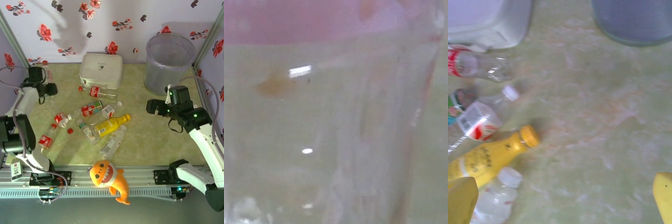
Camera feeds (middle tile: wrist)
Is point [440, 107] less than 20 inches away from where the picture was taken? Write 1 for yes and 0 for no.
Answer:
1
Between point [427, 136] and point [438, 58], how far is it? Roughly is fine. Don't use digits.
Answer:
Two inches.
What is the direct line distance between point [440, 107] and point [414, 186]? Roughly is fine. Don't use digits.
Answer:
Two inches.
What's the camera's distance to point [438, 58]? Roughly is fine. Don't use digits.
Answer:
Ten inches.
